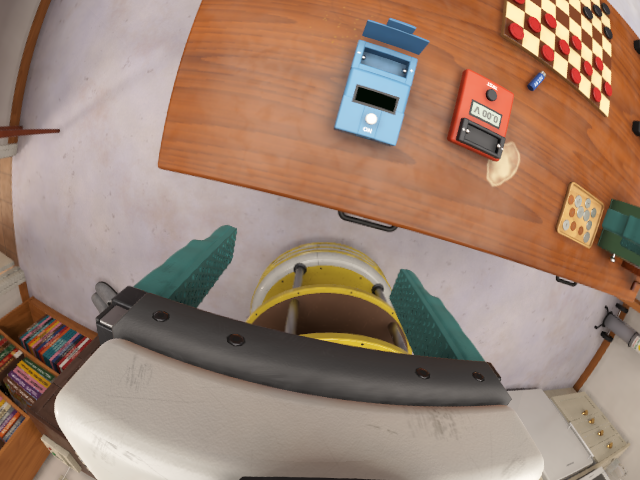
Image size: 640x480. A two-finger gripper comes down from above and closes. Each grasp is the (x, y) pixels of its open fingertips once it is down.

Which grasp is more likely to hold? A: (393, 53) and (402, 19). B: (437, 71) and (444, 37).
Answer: A

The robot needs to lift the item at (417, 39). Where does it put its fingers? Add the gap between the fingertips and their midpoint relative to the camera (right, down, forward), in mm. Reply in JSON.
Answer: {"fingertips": [[359, 25], [429, 48]], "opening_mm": 89, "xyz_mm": [89, -242, 267]}

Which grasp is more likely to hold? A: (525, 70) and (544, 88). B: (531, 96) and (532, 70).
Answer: A

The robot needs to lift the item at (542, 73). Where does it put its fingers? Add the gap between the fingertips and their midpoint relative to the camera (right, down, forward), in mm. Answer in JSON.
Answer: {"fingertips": [[528, 72], [540, 89]], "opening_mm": 34, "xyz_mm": [349, -259, 314]}

